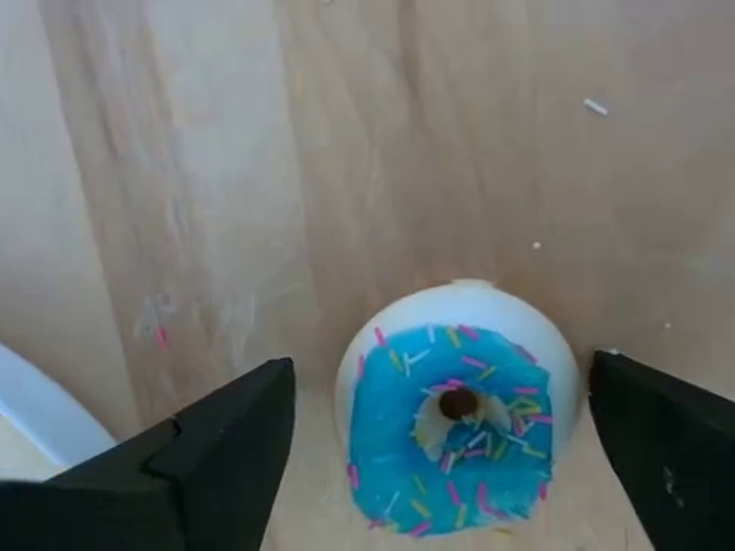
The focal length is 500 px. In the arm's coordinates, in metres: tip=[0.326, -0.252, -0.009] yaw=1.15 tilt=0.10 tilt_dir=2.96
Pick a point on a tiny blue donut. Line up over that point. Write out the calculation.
Tiny blue donut: at (455, 414)
Spot straight below the gripper: (440, 367)
Gap right in the picture ≈ 0.002 m
Gap up in the picture ≈ -0.002 m
Picture right, in the arm's axes = (cos(yaw), sin(yaw)) = (cos(1.15), sin(1.15)) = (0.408, 0.913)
Picture up, in the arm's axes = (-sin(yaw), cos(yaw)) = (-0.913, 0.408)
Move = gap right × picture right + gap up × picture up = 0.002 × (0.408, 0.913) + (-0.002) × (-0.913, 0.408) = (0.003, 0.001) m
Target = tip + move = (0.326, -0.252) + (0.003, 0.001) = (0.329, -0.251) m
Distance to move = √(0.003² + 0.001²) = 0.003 m
Lined up before moving (within 0.02 m)? 0.003 < 0.02, so yes
